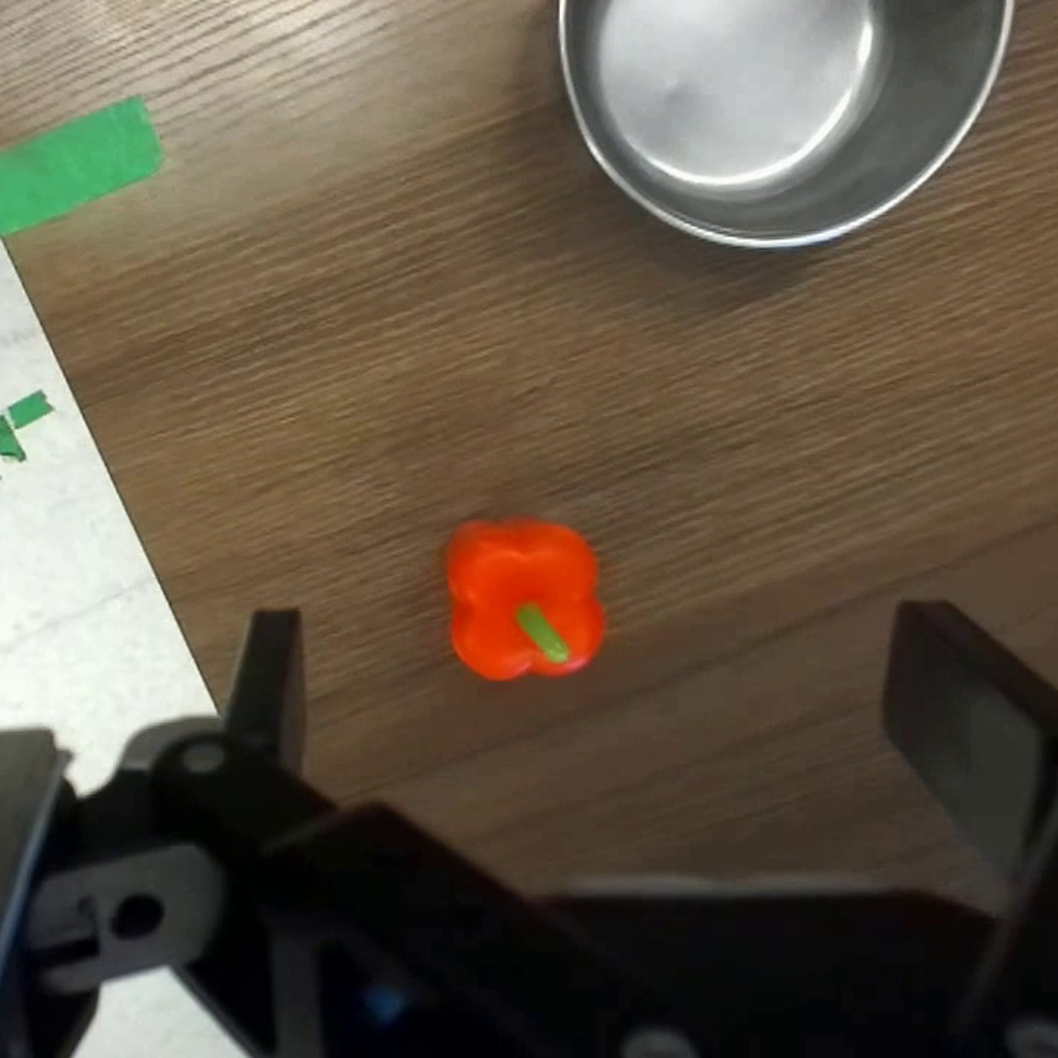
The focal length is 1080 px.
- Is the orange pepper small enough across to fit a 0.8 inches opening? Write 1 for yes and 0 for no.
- 0
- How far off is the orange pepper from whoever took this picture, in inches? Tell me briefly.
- From the viewpoint of this photo, the orange pepper is 13 inches away.
